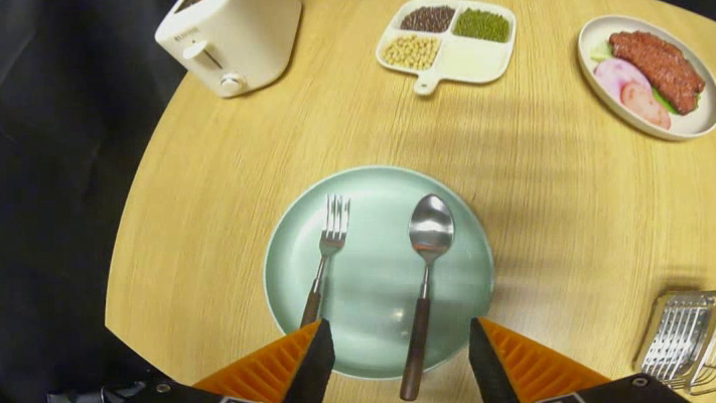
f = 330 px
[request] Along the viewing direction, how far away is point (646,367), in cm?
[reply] 16.9cm
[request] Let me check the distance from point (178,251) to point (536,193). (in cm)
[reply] 43.6cm
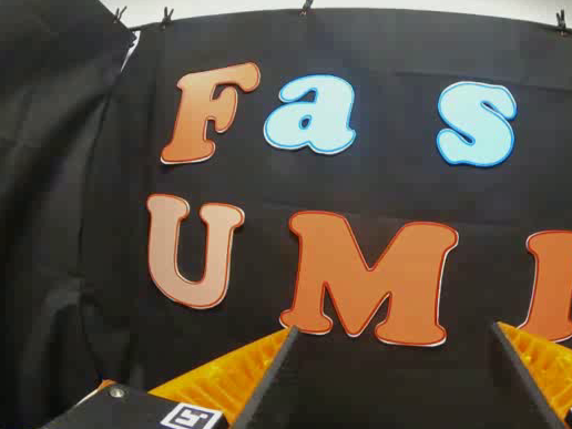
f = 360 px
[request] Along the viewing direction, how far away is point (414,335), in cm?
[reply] 73.1cm
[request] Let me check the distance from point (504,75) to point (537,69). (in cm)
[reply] 10.4cm
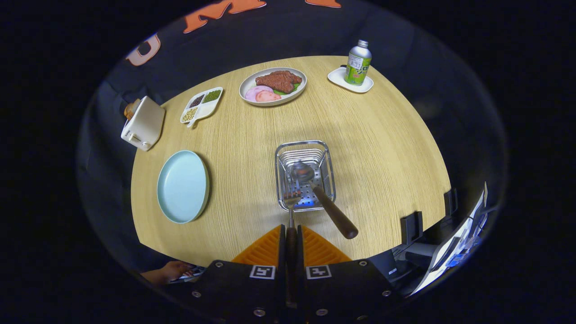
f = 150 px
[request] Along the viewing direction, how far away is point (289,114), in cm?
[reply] 35.7cm
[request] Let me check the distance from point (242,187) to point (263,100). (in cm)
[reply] 27.1cm
